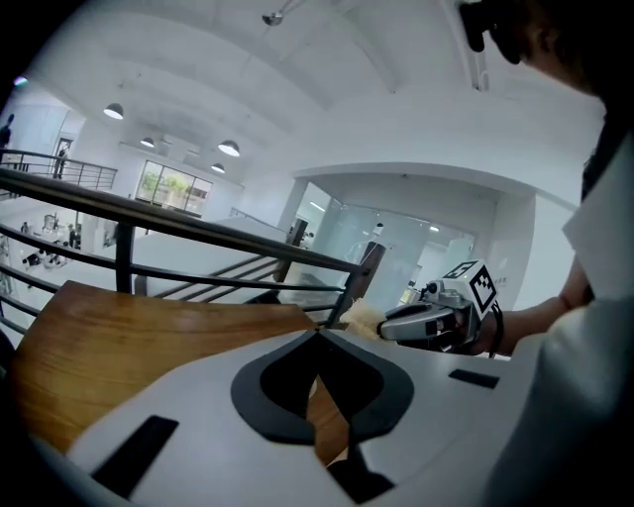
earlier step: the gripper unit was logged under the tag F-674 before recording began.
> How far away from the viewer does the point at (362, 315) sit?
The point at (362, 315) is at a depth of 0.19 m.
> Which lies at a shorter distance from the camera: the spot at pixel (259, 148) or the spot at pixel (410, 223)?
Looking at the spot at pixel (259, 148) and the spot at pixel (410, 223), the camera sits closer to the spot at pixel (410, 223).
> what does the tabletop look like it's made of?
wood, by the look of it
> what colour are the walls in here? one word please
white
> What distance is the spot at pixel (245, 137) from the camera at?
From where the picture was taken, the spot at pixel (245, 137) is about 3.81 m away.
> From the spot at pixel (378, 318), how far is the spot at pixel (259, 148)?
As the crow flies, the spot at pixel (378, 318) to the spot at pixel (259, 148) is 5.83 m.
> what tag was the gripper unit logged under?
it was logged under the tag F-674.
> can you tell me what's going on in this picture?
a gripper camera looks out over a table next to a railing in a big white indoor space, with someone at the right holding another gripper-like device that has a black and white marker on it.
